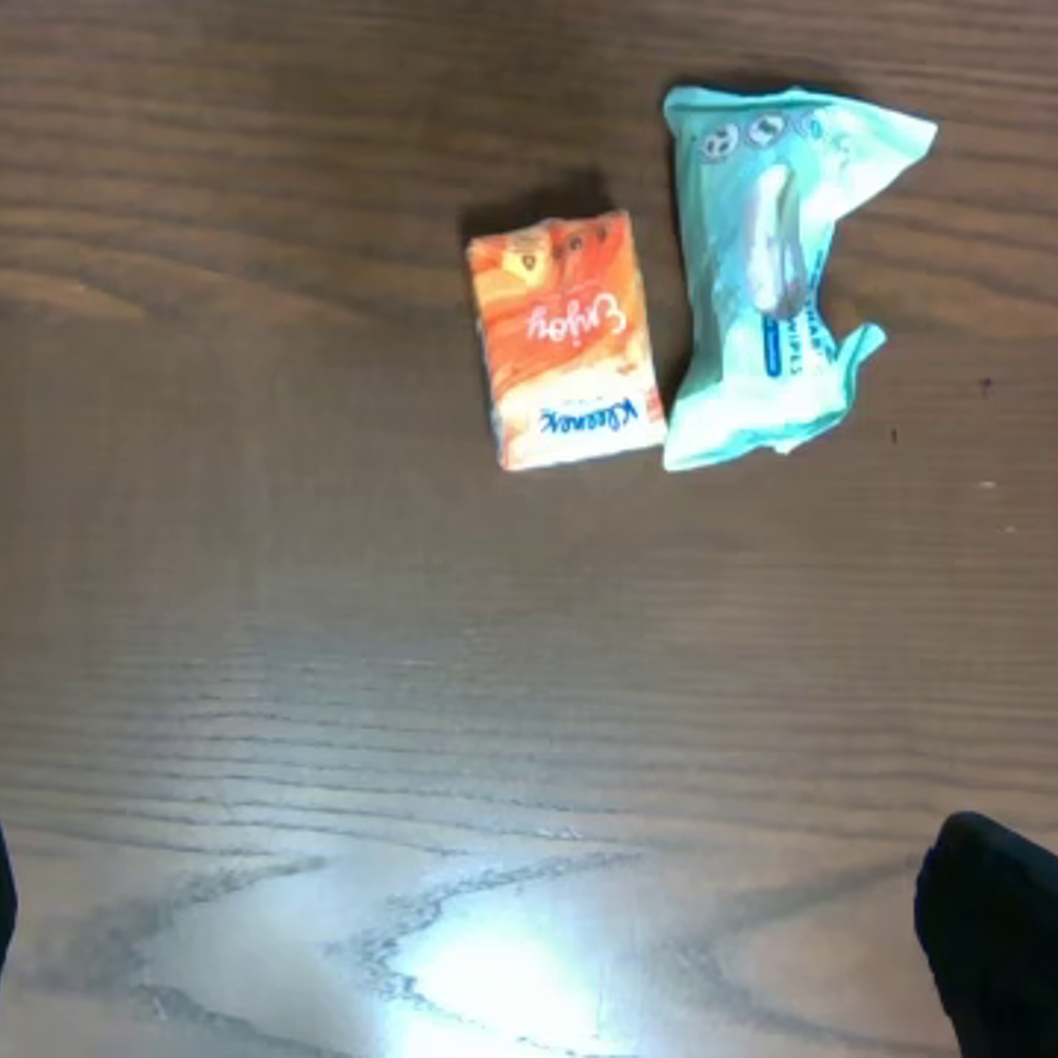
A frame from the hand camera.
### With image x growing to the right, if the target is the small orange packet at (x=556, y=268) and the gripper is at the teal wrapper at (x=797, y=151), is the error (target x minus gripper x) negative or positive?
negative

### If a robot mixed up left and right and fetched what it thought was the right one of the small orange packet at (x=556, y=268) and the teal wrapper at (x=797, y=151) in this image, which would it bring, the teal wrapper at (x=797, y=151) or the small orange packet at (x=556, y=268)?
the small orange packet

